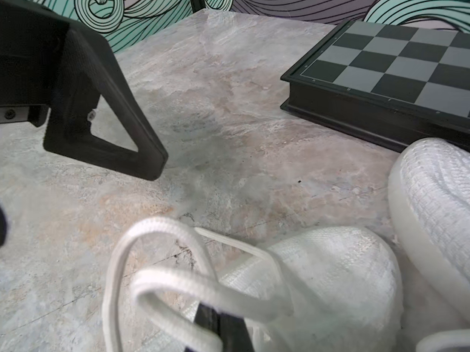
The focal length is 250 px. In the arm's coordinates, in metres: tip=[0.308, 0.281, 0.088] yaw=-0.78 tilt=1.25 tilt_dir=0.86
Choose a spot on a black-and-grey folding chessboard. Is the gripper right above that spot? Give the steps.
Black-and-grey folding chessboard: pixel (392, 84)
Going straight down, the gripper lands at: (215, 311)
Offset right in the image ≈ 0.158 m
Offset up in the image ≈ 0.187 m
Image right, in the arm's axes = (cos(yaw), sin(yaw)) = (cos(-0.78), sin(-0.78)) = (0.711, -0.703)
Image up, in the arm's axes = (-sin(yaw), cos(yaw)) = (0.703, 0.711)
Move = offset right × image right + offset up × image up = 0.158 × (0.711, -0.703) + 0.187 × (0.703, 0.711) = (0.244, 0.022) m
Goal = tip + move = (0.308, 0.281) + (0.244, 0.022) = (0.552, 0.303) m
Distance to move = √(0.244² + 0.022²) = 0.245 m
Lined up (within 0.02 m)? 0.245 ≥ 0.02, so no
